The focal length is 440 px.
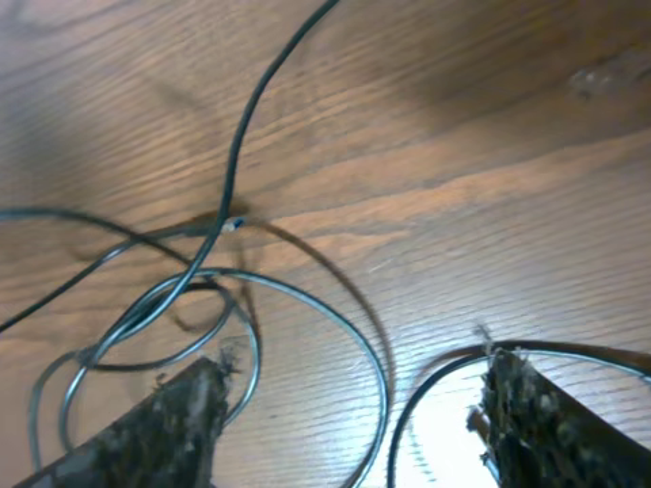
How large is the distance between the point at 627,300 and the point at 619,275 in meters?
0.012

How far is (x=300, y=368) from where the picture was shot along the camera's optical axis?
26.6 centimetres

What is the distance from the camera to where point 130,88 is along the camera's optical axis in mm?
306

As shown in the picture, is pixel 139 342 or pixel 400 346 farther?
pixel 139 342

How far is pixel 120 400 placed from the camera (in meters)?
0.317

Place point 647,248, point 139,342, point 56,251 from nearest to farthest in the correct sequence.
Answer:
point 647,248 → point 139,342 → point 56,251

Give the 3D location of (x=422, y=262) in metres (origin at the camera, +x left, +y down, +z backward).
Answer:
(-0.053, 0.010, -0.238)

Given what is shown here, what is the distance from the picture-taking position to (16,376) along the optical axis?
35.4 cm

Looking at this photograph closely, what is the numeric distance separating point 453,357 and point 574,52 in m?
0.166

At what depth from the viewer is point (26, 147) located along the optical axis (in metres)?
0.343

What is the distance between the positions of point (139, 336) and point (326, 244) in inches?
6.04

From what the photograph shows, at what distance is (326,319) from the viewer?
259 millimetres

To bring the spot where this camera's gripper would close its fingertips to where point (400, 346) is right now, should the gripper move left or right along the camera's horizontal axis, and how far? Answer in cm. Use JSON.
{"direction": "right", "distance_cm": 3.8}

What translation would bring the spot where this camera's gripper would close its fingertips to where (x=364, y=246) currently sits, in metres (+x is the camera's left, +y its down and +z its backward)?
(-0.019, -0.033, -0.155)

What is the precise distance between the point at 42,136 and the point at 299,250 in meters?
0.226

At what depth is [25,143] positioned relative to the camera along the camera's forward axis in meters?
0.344

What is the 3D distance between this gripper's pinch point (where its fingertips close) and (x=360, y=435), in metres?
0.177

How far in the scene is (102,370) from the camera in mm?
322

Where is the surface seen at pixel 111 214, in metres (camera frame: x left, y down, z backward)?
(0.150, -0.021, -0.315)

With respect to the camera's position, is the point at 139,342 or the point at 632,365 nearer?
the point at 632,365

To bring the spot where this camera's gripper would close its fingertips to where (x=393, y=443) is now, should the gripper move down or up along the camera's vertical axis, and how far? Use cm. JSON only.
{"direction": "down", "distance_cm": 7.9}

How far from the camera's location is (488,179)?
0.738ft

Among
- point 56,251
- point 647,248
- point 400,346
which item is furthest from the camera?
point 56,251

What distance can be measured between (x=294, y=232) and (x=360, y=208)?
0.043 m

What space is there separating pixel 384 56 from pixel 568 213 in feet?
0.423

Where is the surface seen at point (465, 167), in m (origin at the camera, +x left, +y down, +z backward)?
(-0.074, -0.040, -0.229)
